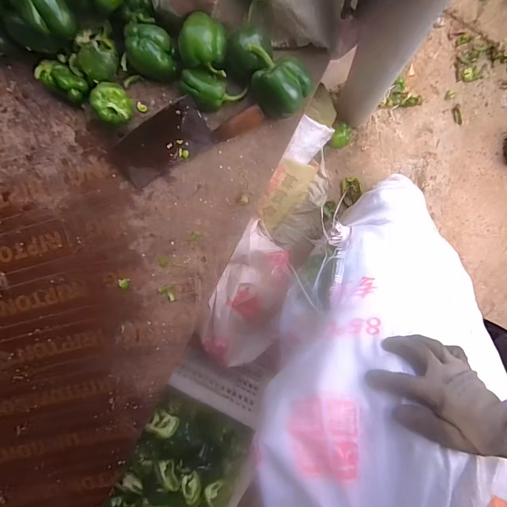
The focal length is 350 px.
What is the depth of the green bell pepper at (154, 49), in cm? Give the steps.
Opposite edges: (150, 23), (150, 80)
Actual span: about 9.2 cm
Span in the image = 80 - 23 = 57 px
Distance from the camera = focal length * actual span / span in the image = 350 * 9.2 / 57 = 56.5 cm
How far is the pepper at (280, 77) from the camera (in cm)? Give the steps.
Opposite edges: (265, 50), (266, 115)
Actual span: about 10.5 cm
Span in the image = sqrt((266 - 265)^2 + (115 - 50)^2) = 65 px
Distance from the camera = focal length * actual span / span in the image = 350 * 10.5 / 65 = 56.5 cm
